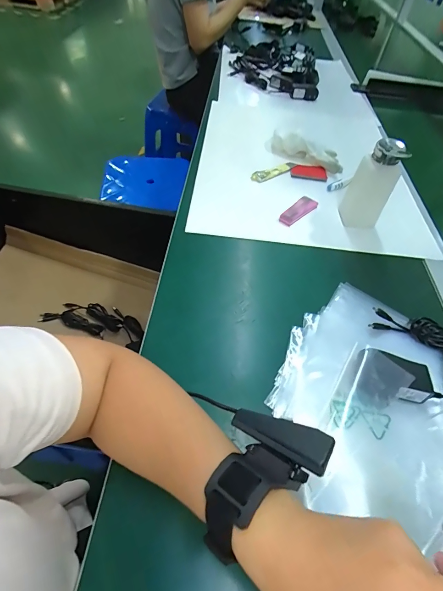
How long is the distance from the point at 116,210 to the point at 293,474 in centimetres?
61.8

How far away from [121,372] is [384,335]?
13.00 inches

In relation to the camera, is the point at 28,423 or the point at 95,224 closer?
the point at 28,423

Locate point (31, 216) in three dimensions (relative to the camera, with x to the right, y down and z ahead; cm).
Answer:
(-42.8, -17.8, 72.1)

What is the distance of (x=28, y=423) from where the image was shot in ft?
0.62

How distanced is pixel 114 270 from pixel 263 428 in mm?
655

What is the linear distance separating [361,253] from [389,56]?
6.354ft

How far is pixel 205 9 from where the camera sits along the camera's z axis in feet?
3.63

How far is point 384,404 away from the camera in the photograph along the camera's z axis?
1.129 ft

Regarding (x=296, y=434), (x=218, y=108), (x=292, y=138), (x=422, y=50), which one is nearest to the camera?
(x=296, y=434)

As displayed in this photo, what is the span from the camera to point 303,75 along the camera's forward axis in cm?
90.2

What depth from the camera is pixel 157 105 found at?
1327mm

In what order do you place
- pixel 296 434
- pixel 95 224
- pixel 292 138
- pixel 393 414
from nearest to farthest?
1. pixel 296 434
2. pixel 393 414
3. pixel 292 138
4. pixel 95 224

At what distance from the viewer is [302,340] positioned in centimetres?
39.2

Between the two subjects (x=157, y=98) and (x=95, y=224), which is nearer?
(x=95, y=224)

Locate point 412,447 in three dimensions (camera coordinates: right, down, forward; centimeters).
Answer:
(19.1, 15.2, 31.9)

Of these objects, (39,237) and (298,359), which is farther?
(39,237)

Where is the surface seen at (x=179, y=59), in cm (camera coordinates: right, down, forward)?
(-16.3, -90.6, 122.9)

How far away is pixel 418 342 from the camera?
16.01 inches

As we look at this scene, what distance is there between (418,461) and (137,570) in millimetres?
271

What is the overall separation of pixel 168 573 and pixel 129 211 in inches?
23.72

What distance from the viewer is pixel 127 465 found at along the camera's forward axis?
25.8 centimetres

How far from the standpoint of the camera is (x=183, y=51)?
3.922ft
